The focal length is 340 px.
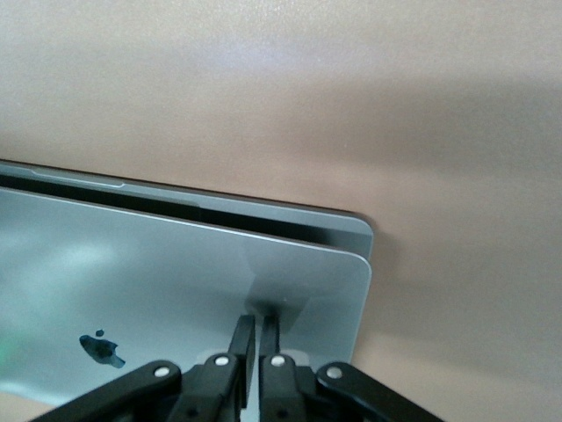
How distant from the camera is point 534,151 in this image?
0.136m

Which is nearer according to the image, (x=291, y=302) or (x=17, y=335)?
(x=291, y=302)

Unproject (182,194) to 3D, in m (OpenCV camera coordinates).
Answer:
(-0.050, -0.009, 0.168)

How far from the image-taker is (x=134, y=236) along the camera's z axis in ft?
0.573

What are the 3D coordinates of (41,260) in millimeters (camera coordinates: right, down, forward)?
(-143, 29, 199)

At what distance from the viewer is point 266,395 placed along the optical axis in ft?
0.307

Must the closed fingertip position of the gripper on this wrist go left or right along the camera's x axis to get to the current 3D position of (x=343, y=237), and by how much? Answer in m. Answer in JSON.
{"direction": "right", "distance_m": 0.039}

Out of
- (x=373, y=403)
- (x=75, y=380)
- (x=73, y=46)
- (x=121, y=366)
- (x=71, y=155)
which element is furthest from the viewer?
(x=75, y=380)

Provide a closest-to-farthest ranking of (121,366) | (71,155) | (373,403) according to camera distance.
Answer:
(373,403)
(71,155)
(121,366)

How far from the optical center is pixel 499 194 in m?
0.146

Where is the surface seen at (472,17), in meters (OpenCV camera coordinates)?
(0.069, -0.071, 0.122)

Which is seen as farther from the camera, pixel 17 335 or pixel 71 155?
pixel 17 335

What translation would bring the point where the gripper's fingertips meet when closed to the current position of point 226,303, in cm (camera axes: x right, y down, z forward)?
(-2.0, -1.1, 1.9)

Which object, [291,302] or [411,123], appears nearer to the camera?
[411,123]

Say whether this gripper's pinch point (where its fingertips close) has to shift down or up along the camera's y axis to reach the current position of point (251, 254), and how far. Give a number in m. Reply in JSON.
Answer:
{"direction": "up", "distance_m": 0.039}

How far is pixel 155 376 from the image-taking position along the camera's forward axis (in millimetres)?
107

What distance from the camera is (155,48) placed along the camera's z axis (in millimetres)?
150

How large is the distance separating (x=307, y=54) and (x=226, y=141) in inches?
2.09

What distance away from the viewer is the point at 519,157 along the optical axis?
13.8cm

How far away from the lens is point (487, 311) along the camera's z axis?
0.558ft

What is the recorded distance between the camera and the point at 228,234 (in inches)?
6.39

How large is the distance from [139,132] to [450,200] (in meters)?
0.150

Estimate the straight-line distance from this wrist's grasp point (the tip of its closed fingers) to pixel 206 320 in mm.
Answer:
44

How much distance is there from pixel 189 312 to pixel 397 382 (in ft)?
0.427

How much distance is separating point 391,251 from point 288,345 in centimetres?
7.7

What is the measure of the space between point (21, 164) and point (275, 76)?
0.491ft

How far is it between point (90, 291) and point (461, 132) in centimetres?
21.5
